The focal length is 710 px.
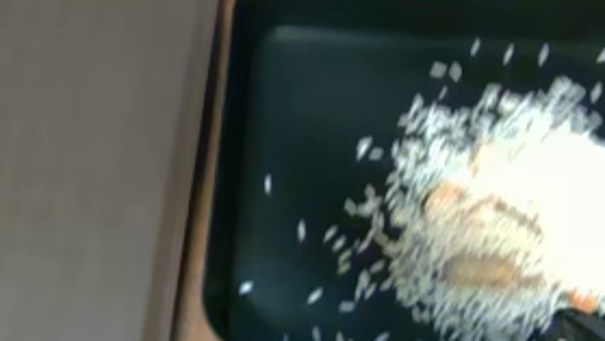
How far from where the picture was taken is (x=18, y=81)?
0.355 meters

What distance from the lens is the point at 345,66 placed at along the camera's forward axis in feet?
1.218

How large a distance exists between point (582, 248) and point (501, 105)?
0.076 m

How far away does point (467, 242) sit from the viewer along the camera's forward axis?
1.109 feet

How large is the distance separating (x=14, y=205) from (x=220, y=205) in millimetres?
102

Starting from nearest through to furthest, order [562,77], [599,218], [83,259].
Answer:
[83,259], [599,218], [562,77]

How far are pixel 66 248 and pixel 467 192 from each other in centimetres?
19.0

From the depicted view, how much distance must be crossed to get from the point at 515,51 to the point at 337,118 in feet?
0.328

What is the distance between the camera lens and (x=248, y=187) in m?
0.342

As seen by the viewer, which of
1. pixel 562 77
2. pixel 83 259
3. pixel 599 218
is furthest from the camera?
pixel 562 77

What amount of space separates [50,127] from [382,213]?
6.70 inches

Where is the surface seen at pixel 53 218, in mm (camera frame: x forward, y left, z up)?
(329, 121, -24)

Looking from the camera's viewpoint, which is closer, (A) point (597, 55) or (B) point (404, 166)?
(B) point (404, 166)

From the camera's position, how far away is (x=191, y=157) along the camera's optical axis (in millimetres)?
343

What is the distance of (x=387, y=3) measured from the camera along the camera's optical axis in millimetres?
361

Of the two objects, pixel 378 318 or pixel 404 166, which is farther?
pixel 404 166

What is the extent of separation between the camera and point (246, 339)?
1.038ft

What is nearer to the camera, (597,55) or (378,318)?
(378,318)

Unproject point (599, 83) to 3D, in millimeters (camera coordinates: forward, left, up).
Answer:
(376, -145, 44)

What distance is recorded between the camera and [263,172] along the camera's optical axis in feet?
1.134

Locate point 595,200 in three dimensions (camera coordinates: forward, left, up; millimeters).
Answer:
(350, -131, -13)

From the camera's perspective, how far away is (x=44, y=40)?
365mm

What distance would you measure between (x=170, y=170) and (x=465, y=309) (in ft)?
0.484
